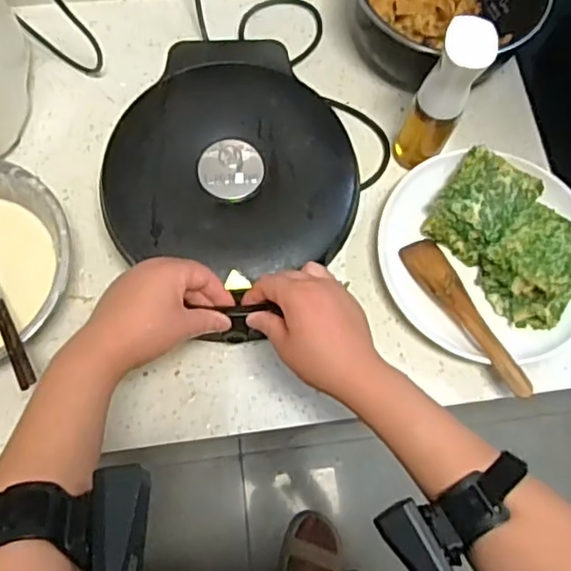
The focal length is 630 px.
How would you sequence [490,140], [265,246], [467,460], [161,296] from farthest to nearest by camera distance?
1. [490,140]
2. [265,246]
3. [161,296]
4. [467,460]

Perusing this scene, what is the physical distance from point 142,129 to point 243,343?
0.25 m

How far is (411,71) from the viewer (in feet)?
2.39

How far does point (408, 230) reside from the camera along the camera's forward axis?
0.74 meters

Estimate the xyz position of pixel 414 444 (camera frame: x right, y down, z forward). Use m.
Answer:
(0.096, 0.117, 0.482)

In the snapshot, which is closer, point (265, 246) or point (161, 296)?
point (161, 296)

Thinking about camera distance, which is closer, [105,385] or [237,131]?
[105,385]

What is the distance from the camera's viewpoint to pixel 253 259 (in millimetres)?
628

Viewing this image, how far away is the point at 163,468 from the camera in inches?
53.67

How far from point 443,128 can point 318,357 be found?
31.7cm

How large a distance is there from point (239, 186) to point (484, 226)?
0.906ft

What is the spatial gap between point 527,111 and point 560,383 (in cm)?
34.8

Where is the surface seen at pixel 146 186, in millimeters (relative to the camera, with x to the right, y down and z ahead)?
(-143, -104, 639)

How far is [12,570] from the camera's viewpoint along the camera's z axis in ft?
1.21

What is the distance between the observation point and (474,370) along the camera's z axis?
696 millimetres

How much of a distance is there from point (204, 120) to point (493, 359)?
398mm

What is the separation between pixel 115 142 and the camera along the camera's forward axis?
25.54 inches

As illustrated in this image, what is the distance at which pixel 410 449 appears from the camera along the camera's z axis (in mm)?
484

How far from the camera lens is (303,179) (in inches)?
25.90

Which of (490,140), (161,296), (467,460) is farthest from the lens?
(490,140)

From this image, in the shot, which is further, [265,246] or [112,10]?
[112,10]

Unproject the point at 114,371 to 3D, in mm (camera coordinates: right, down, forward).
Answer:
(-131, 63, 488)

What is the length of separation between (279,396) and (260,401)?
21 mm
